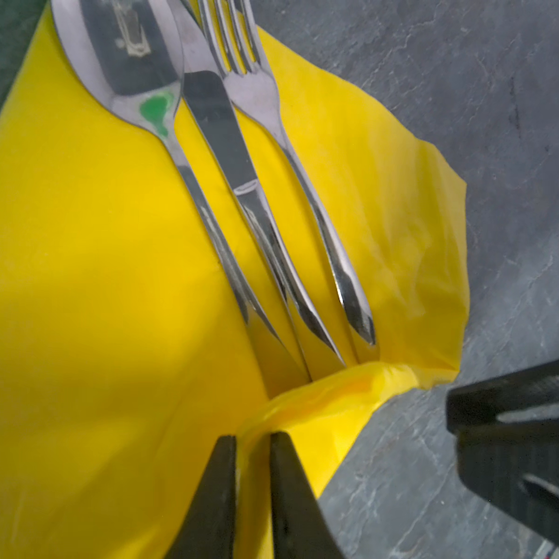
With y measured upward from the image's bottom edge, is the y of the fork at (260, 97) greater than the y of the utensils at (245, 184)? yes
Listing the spoon at (124, 58) and the utensils at (245, 184) by position from left to right, someone accidentally reversed the order. Which ended up first, the spoon at (124, 58) or the utensils at (245, 184)? the utensils
Turn this photo 90° to the right: does the spoon at (124, 58) end up above or below the utensils at (245, 184)? above
